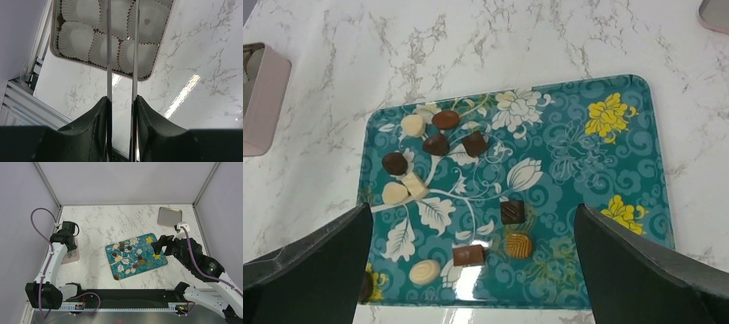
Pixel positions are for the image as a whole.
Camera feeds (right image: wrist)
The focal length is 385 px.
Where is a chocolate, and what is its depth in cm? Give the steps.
Pixel: (435, 143)
Edges: (423, 144), (448, 144)
Apparent size = 448 - 423 = 25 px
Physical size ≈ 3.3 cm
Depth = focal length × physical size / apparent size = 385 × 3.3 / 25 = 50.8 cm
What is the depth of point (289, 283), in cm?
8.4
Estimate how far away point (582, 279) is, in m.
0.41
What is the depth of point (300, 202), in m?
0.56
